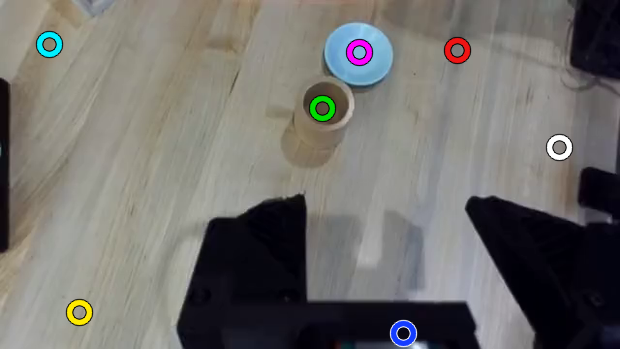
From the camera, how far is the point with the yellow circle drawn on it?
0.338 meters

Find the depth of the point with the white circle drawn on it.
0.408 meters

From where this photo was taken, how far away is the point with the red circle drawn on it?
0.425 meters

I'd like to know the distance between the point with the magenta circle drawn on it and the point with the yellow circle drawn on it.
0.398 meters

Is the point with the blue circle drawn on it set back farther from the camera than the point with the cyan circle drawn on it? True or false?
false

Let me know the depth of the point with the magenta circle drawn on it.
0.410 meters

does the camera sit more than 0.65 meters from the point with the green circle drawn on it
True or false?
false

